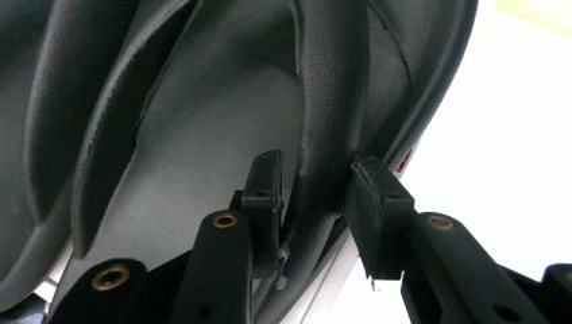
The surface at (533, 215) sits 11 inches from the camera.
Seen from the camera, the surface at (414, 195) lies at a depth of 12 inches.
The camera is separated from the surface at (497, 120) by 11 inches.
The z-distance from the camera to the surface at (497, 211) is 11 inches.
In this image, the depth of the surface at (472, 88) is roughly 11 inches.
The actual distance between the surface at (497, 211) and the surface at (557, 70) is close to 6 inches.
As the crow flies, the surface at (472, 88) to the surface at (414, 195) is 5 inches.
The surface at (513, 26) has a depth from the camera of 11 inches.
